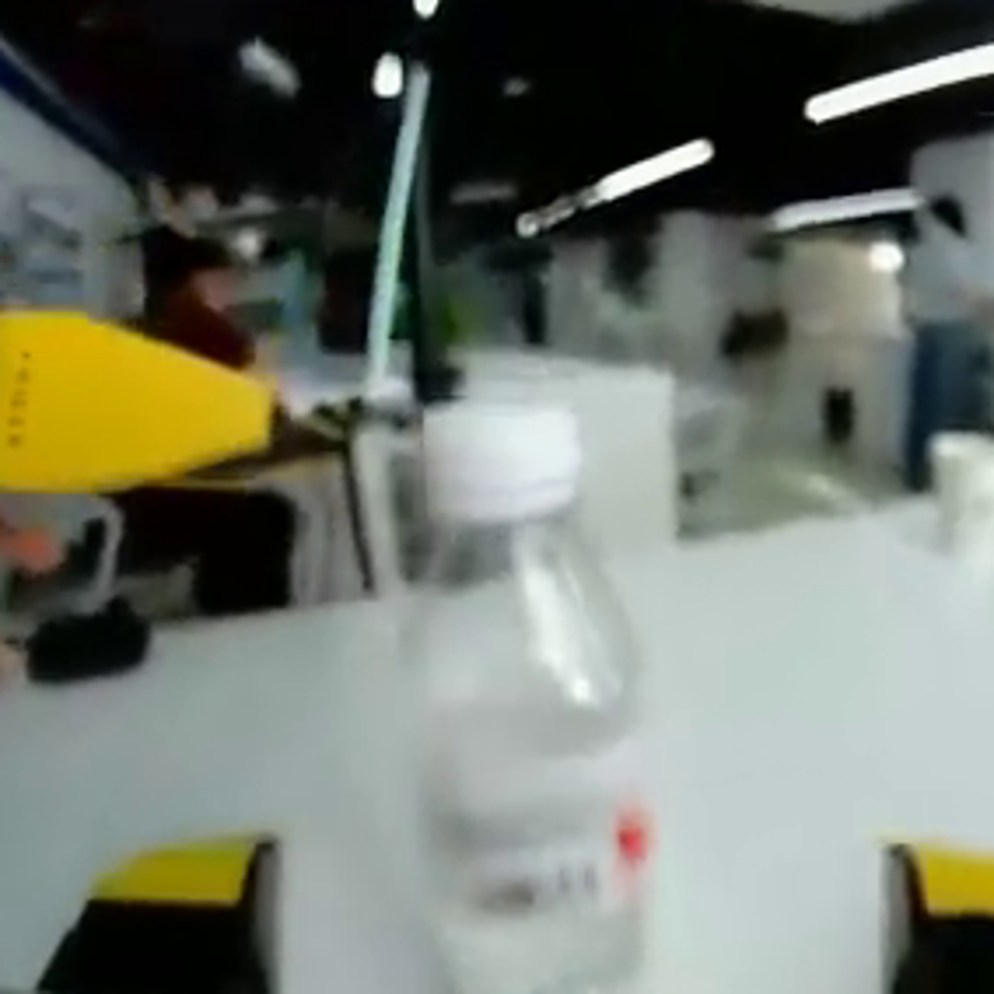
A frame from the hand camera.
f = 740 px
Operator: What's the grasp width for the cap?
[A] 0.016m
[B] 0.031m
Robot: B
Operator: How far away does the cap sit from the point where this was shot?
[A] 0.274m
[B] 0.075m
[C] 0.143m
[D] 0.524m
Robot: C
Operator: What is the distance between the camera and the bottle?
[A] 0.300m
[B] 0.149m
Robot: B
